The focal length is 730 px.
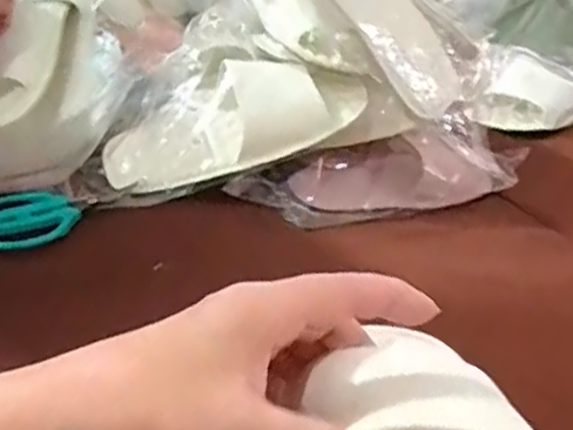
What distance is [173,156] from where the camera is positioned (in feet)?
2.282

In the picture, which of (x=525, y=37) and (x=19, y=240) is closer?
(x=19, y=240)

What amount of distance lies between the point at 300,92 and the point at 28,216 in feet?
0.927

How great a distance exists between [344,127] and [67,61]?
28.6cm

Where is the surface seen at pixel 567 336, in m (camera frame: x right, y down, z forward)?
(0.240, 0.104, 0.631)

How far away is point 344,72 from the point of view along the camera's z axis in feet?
2.436

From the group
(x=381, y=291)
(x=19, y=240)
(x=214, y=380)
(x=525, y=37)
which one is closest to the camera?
(x=214, y=380)

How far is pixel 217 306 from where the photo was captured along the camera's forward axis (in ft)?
0.840

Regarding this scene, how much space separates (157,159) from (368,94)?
0.221 metres

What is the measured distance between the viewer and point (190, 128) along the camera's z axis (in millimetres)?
707

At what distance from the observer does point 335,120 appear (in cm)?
72.9

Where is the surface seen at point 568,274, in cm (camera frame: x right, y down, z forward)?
(26.0, 5.5, 68.1)

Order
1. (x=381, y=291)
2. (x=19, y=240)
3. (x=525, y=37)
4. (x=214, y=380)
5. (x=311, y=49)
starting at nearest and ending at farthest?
(x=214, y=380), (x=381, y=291), (x=19, y=240), (x=311, y=49), (x=525, y=37)

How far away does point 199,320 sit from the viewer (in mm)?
254

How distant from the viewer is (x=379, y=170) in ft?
2.458

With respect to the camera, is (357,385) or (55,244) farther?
(55,244)

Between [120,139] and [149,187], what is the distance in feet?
0.206

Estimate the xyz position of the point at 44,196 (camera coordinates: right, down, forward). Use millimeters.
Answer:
(-221, -17, 654)

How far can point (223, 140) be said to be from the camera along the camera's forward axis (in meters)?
0.722

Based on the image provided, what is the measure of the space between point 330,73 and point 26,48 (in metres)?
0.304

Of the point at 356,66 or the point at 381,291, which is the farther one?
the point at 356,66

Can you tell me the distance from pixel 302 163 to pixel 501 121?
37.6cm

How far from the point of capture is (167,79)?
77.6 cm
